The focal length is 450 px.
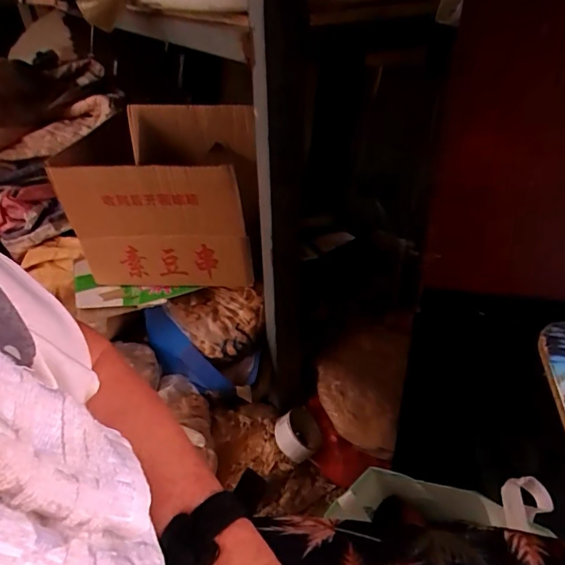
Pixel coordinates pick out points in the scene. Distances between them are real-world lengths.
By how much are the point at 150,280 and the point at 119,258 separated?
0.208 ft

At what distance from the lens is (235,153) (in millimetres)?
895

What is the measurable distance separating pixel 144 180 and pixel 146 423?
43.7 centimetres

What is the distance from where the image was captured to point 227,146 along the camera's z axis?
891 millimetres

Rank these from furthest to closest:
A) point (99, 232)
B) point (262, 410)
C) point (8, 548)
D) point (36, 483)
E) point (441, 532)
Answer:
point (262, 410), point (99, 232), point (441, 532), point (36, 483), point (8, 548)

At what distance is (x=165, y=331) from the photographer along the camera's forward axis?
2.699ft

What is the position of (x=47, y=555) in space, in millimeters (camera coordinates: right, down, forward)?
(-84, 98, 164)

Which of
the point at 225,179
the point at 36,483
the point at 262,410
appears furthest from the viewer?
the point at 262,410

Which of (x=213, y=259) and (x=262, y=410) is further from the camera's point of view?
(x=262, y=410)

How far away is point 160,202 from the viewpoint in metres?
0.682

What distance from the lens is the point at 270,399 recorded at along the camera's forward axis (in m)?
0.873

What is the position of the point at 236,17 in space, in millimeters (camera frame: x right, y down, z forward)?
(-55, -316, 544)

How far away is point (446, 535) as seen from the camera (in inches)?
13.97

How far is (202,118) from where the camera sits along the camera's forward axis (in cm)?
85.8

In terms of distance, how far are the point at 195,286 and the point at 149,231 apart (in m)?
0.125

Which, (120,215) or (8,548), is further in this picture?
(120,215)

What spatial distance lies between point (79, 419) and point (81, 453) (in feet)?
0.057

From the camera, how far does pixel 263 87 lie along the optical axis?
52.9cm

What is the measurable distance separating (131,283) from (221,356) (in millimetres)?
202

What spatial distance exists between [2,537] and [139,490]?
0.085 meters

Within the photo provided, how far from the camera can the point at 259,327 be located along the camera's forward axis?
0.802 meters

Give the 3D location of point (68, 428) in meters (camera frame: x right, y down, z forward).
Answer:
(-0.103, 0.070, 0.219)

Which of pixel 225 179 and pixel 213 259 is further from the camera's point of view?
pixel 213 259
